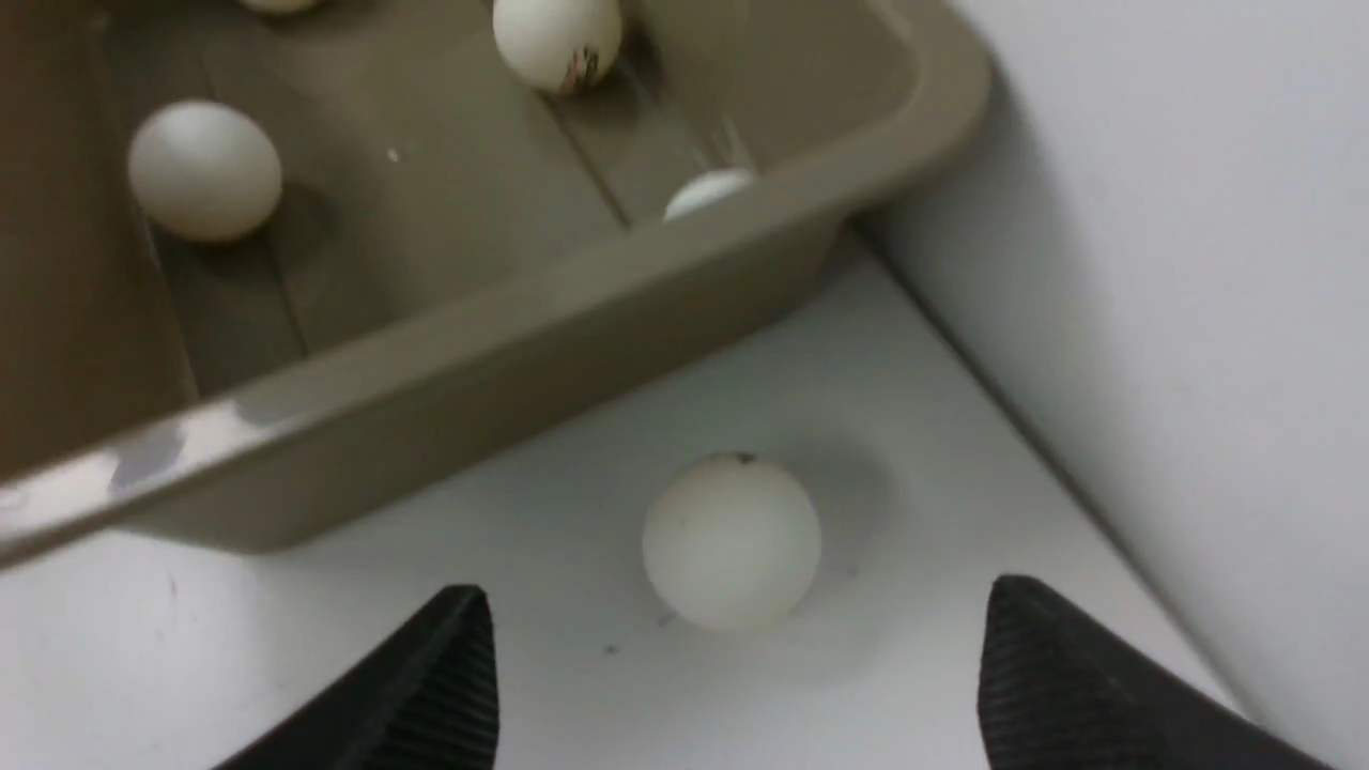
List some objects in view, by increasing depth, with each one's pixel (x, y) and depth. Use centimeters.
white ball: [734, 544]; 20.5 cm
white ball: [708, 188]; 25.3 cm
white ball: [204, 171]; 26.9 cm
brown plastic bin: [459, 262]; 28.8 cm

